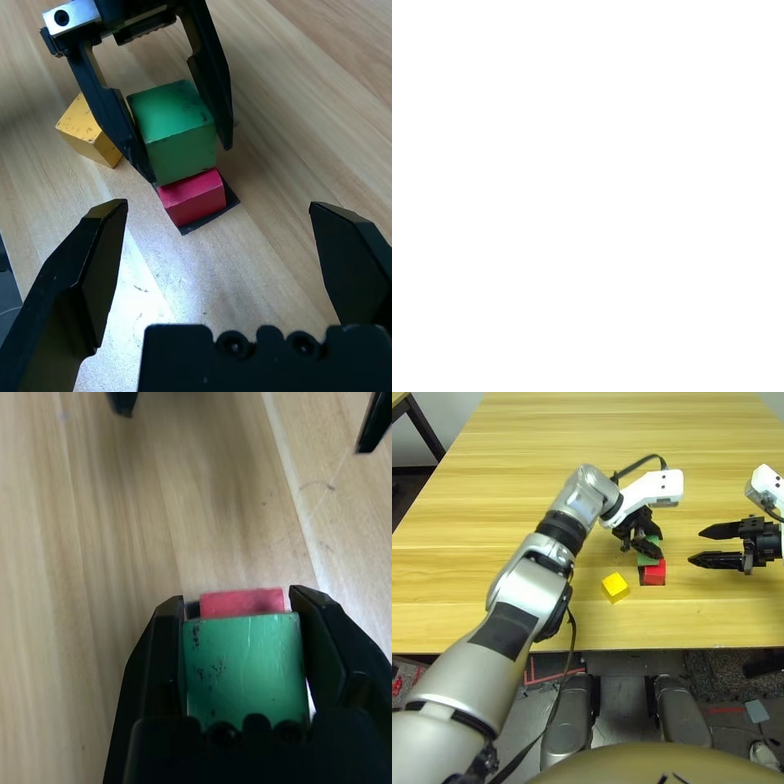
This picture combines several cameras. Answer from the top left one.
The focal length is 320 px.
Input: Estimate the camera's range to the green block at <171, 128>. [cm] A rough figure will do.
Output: 18 cm
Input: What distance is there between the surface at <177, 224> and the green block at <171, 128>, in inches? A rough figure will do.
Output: 3 in
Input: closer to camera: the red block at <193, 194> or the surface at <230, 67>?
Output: the red block at <193, 194>
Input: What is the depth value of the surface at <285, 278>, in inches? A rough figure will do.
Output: 8 in
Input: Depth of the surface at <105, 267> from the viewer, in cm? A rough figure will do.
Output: 10 cm
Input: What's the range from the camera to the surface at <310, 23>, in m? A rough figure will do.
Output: 0.30 m
